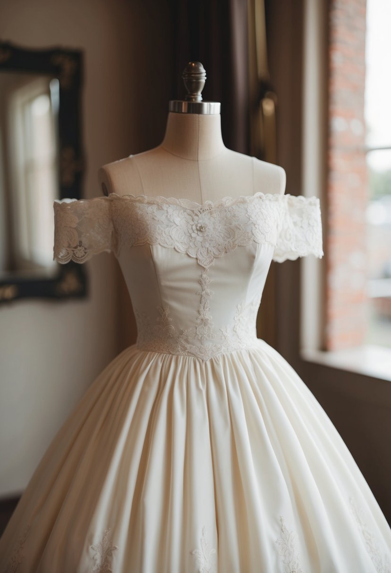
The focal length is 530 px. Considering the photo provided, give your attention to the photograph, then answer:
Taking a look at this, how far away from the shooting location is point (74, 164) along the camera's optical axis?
2.68 meters

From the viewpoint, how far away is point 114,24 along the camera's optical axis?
108 inches

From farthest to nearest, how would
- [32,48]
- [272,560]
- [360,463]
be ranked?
[32,48] → [360,463] → [272,560]

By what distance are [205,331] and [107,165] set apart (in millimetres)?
556

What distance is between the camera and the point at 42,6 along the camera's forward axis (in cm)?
255

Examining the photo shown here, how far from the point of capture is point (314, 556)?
1.21 metres

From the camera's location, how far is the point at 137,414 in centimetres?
132

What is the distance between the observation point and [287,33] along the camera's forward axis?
2193 mm

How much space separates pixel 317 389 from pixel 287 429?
0.92 m

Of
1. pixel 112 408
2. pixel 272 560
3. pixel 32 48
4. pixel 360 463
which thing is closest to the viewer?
pixel 272 560

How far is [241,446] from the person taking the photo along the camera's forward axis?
4.12 feet

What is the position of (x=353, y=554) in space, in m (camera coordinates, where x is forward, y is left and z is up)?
(1.24, -0.37, -0.63)

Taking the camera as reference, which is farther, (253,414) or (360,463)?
(360,463)

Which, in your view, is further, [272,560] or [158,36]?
[158,36]

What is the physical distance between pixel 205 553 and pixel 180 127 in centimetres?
110

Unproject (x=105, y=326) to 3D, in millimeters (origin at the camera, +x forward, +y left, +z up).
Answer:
(2887, 490, -218)

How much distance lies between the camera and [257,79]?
2.23 m

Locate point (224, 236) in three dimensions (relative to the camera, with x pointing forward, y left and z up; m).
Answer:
(1.38, -0.08, 0.13)

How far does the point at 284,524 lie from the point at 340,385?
985 millimetres

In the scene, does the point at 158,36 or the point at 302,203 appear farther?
the point at 158,36

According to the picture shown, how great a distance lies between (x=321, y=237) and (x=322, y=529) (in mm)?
845

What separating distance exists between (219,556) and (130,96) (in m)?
2.34

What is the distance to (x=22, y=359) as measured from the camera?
2676mm
